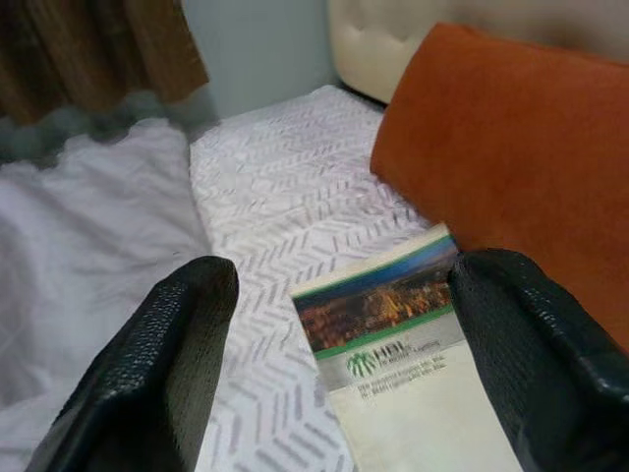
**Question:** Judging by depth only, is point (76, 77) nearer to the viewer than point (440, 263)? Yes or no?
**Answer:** No

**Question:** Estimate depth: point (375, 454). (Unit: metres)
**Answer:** Its depth is about 0.301 m.

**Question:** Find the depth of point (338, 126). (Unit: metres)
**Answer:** Maybe 0.792 m.

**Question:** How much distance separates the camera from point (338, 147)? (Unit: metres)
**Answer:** It's 0.727 m away.

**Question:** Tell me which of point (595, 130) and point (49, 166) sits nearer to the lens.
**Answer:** It looks like point (595, 130) is nearer.

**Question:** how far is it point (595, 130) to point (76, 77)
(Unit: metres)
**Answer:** I get 0.828 m.

